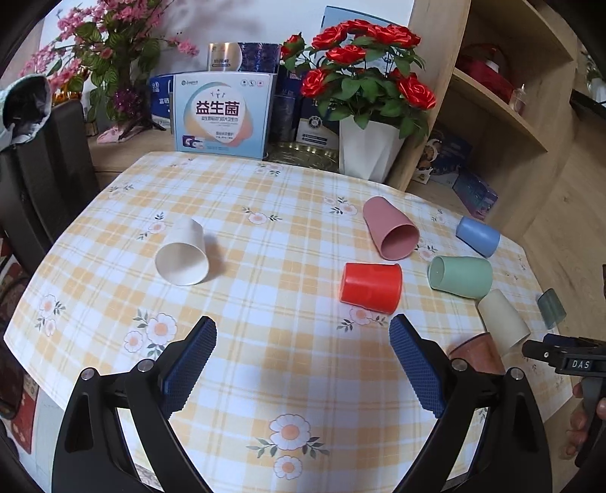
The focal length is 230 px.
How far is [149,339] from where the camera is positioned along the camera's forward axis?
202 millimetres

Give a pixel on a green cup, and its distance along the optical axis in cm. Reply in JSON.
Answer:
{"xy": [460, 276], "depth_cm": 29.7}

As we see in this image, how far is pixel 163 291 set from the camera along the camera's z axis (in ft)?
0.81

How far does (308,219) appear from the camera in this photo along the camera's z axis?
39.4 cm

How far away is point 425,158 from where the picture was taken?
2.100 ft

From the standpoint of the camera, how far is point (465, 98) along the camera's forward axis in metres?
0.54

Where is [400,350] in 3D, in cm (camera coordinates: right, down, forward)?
(4.8, 4.8, 9.9)

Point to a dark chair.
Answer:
(42, 171)

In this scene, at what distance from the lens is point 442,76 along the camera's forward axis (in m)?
0.31

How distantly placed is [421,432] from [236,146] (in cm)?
69.5

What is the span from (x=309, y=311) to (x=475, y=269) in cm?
27.2

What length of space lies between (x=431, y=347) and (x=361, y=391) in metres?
0.17

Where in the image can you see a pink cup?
(390, 233)

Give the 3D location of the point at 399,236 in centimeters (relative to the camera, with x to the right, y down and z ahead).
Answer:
(16.7, -2.6, 37.3)

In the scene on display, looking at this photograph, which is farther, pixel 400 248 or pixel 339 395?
pixel 400 248

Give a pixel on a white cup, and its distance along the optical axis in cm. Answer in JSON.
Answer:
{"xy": [184, 253], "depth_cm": 25.4}

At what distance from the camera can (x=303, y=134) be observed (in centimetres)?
69.8

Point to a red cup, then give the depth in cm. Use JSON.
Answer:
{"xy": [371, 287], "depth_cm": 25.2}

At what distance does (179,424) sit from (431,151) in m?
0.86

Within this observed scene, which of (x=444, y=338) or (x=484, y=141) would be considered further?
(x=484, y=141)

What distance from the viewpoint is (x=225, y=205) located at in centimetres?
38.1

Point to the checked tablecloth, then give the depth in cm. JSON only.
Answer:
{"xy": [265, 266], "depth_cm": 30.7}

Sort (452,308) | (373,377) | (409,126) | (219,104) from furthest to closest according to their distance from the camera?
(219,104), (409,126), (452,308), (373,377)
